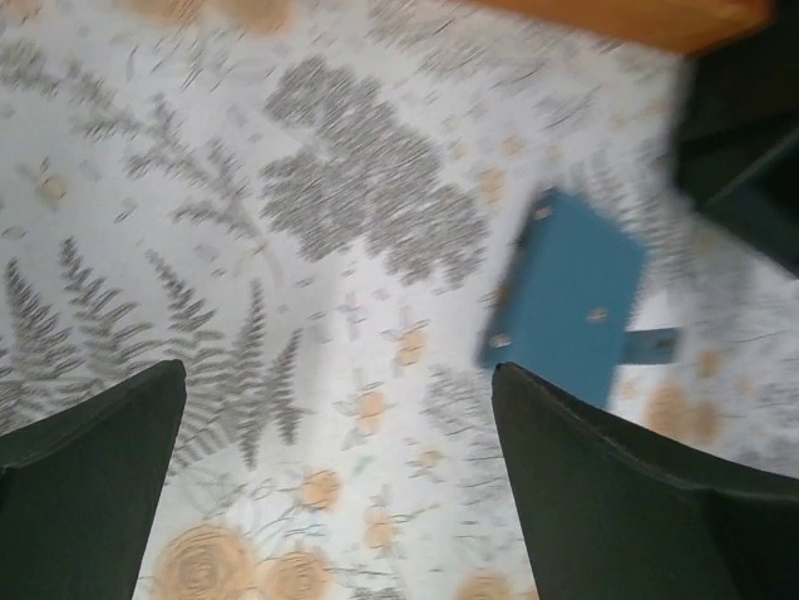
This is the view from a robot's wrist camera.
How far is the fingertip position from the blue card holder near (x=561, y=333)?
6.6 in, roughly.

